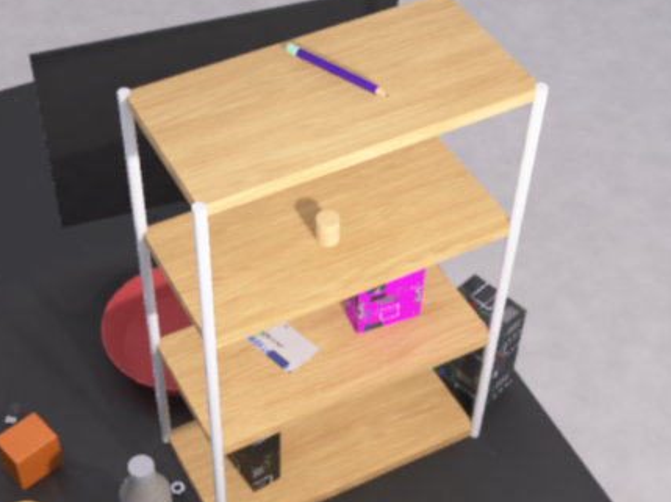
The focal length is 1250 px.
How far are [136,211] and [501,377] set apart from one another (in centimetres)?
62.0

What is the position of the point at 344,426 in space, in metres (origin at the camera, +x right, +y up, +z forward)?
(0.013, -0.241, 1.709)

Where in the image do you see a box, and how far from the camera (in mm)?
(28,451), 1607 mm

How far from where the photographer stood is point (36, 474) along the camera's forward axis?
164.1 cm

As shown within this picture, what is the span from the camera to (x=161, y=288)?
6.130 feet

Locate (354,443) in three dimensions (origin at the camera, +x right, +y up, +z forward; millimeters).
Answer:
(26, -261, 1690)

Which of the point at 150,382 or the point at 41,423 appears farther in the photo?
the point at 150,382

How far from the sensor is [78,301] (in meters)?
1.869

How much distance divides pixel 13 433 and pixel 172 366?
0.877ft

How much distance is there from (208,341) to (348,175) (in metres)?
0.300

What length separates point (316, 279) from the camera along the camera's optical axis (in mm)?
1359

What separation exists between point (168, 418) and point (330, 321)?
27.2cm

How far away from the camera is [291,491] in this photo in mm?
1635

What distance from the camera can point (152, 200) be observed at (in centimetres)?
188.9

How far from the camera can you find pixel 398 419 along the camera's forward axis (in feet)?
5.641

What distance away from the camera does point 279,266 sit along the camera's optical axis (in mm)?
1370

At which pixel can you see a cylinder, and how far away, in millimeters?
[327, 227], 1371 millimeters

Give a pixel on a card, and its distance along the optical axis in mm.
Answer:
(283, 346), 1547 mm
